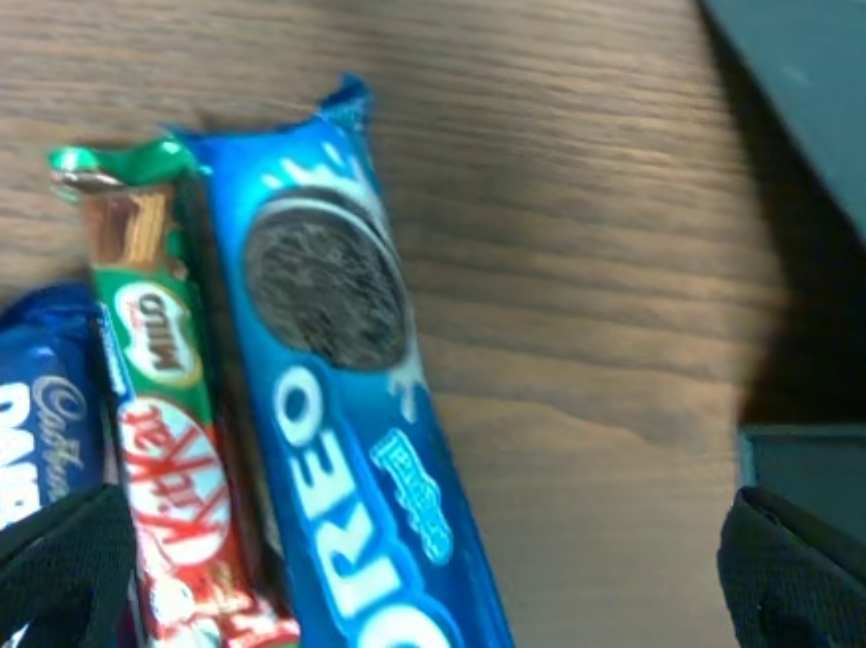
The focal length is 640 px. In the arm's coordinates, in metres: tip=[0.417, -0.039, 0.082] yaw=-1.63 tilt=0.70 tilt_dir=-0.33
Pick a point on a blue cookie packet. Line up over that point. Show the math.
Blue cookie packet: at (388, 571)
Spot straight below the gripper: (367, 491)
Error right in the image ≈ 0.005 m
Error up in the image ≈ -0.018 m
Image right, in the arm's axes = (cos(yaw), sin(yaw)) = (cos(-1.63), sin(-1.63)) = (-0.059, -0.998)
Image up, in the arm's axes = (-sin(yaw), cos(yaw)) = (0.998, -0.059)
Move = error right · image right + error up · image up = 0.005 · (-0.059, -0.998) + (-0.018) · (0.998, -0.059) = (-0.018, -0.004) m
Target = tip + move = (0.417, -0.039) + (-0.018, -0.004) = (0.399, -0.043) m
Length of the move = √((-0.018)² + (-0.004)²) = 0.018 m
Lined up before moving (within 0.02 m)? 0.018 < 0.02, so yes
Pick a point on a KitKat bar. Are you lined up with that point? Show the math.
KitKat bar: at (204, 607)
Spot straight below the gripper: (367, 491)
Error right in the image ≈ -0.035 m
Error up in the image ≈ -0.028 m
Image right, in the arm's axes = (cos(yaw), sin(yaw)) = (cos(-1.63), sin(-1.63)) = (-0.059, -0.998)
Image up, in the arm's axes = (-sin(yaw), cos(yaw)) = (0.998, -0.059)
Move = error right · image right + error up · image up = -0.035 · (-0.059, -0.998) + (-0.028) · (0.998, -0.059) = (-0.026, 0.037) m
Target = tip + move = (0.417, -0.039) + (-0.026, 0.037) = (0.391, -0.002) m
Length of the move = √((-0.026)² + 0.037²) = 0.045 m
Lined up (within 0.02 m)? 0.045 ≥ 0.02, so no
